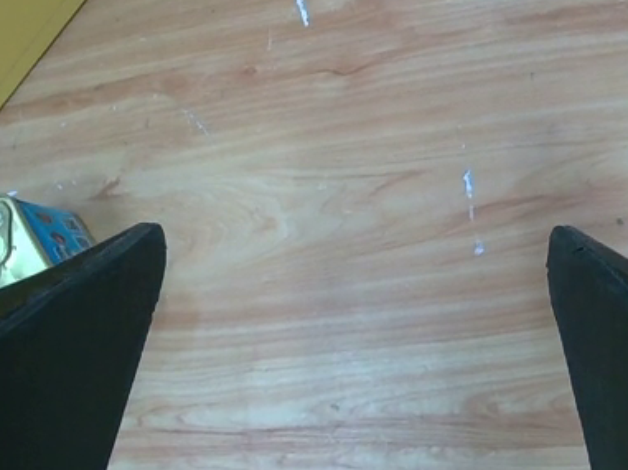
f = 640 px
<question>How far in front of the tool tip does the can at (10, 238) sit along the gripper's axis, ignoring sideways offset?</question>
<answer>0.101 metres.</answer>
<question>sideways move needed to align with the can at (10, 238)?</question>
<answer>Left by 0.187 metres.</answer>
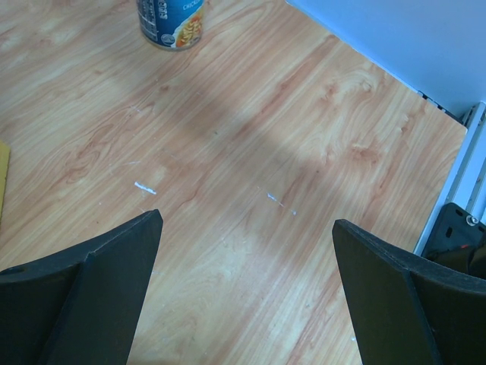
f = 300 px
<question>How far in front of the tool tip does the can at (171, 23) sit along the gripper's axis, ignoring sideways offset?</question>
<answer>0.296 metres.</answer>
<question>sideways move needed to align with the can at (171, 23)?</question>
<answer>Left by 0.099 metres.</answer>
